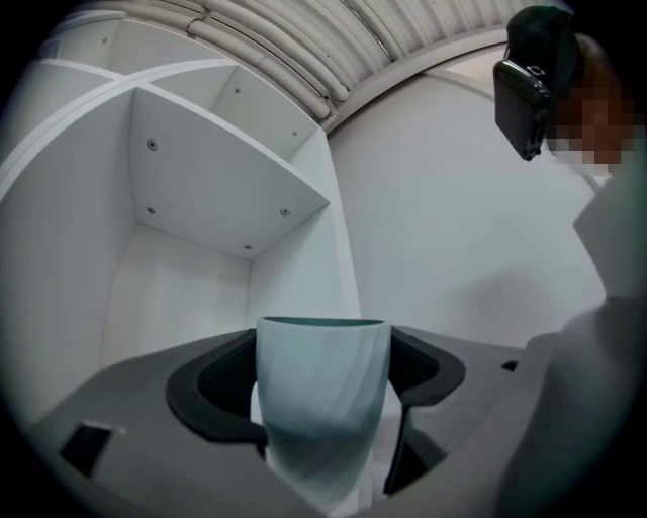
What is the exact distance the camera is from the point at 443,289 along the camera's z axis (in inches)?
13.16

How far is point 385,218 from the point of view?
1.691 ft

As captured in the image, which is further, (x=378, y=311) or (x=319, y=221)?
(x=378, y=311)

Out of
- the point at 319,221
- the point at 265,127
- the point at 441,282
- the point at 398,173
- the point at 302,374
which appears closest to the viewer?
the point at 302,374

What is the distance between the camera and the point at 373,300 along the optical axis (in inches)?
17.61

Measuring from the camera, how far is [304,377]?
6.5 centimetres

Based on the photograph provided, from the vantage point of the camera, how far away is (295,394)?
0.065m

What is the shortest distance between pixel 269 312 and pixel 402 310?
352 millimetres

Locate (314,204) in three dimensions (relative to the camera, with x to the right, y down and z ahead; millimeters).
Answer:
(-11, -68, 188)

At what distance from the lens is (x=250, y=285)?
0.287 meters

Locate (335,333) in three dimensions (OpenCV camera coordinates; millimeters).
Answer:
(5, 34, 64)

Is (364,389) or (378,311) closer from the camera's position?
(364,389)

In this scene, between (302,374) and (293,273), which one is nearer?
(302,374)

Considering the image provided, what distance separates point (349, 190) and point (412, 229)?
370 mm

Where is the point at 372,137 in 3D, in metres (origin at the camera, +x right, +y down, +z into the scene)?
(0.281, -0.695, 0.717)

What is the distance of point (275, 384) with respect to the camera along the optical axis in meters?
0.070

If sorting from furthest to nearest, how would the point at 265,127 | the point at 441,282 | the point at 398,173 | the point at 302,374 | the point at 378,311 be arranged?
the point at 398,173
the point at 378,311
the point at 441,282
the point at 265,127
the point at 302,374

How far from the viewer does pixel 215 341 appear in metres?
0.071

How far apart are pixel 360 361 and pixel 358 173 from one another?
793mm

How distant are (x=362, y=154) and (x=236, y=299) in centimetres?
87.5

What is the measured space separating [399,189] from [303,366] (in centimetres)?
61.9

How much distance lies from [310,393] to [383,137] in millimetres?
995

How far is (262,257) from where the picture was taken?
0.276 metres
